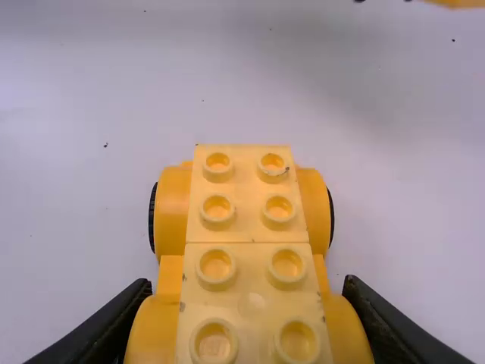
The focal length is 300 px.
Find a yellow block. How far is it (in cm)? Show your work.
Location: (251, 309)
Edge pixels: (180, 303), (321, 303)
Size in pixels = 321 - 180 = 141 px
Actual size: about 3.0 cm
Distance from the camera = focal length * actual size / size in pixels = 300 * 3.0 / 141 = 6.4 cm
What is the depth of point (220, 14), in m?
0.26
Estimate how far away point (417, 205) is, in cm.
13.5
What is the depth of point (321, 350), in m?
0.06
